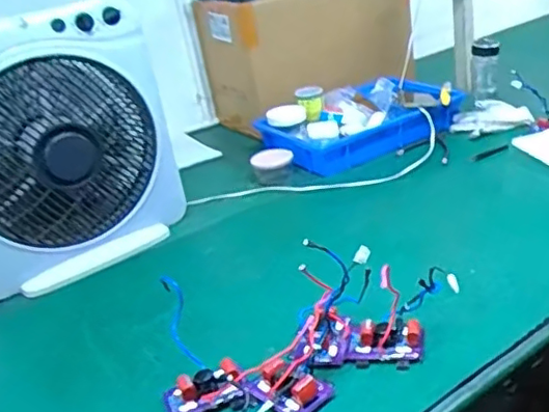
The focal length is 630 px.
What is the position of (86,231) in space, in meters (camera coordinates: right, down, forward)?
(-0.340, 0.047, 1.227)

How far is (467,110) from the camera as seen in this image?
1525 millimetres

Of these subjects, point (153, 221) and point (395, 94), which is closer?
point (153, 221)

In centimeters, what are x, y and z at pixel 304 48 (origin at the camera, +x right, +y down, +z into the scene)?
(7.9, -40.4, 161.8)

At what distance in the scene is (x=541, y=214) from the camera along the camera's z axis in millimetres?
1124

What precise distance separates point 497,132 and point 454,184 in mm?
272

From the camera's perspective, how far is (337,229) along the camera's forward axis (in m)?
1.151

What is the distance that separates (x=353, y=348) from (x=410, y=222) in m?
0.406

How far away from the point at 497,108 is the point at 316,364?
3.081ft

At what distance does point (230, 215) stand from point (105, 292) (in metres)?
0.273

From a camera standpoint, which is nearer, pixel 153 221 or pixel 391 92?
pixel 153 221

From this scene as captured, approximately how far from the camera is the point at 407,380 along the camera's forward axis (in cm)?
76.7

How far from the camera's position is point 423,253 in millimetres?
1018

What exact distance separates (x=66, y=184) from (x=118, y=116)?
157 millimetres

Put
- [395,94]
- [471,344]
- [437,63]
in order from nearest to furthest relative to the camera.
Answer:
[471,344]
[395,94]
[437,63]

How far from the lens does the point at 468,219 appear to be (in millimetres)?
1165

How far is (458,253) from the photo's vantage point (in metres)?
1.020

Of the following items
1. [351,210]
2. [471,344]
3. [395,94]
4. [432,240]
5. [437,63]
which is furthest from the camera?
[437,63]

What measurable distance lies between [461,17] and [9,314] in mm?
1303

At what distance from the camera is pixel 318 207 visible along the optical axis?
1.239 m

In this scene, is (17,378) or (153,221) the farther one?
(153,221)

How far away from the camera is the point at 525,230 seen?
107.6cm

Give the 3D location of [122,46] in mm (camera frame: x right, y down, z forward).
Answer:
(-266, -286, 1170)
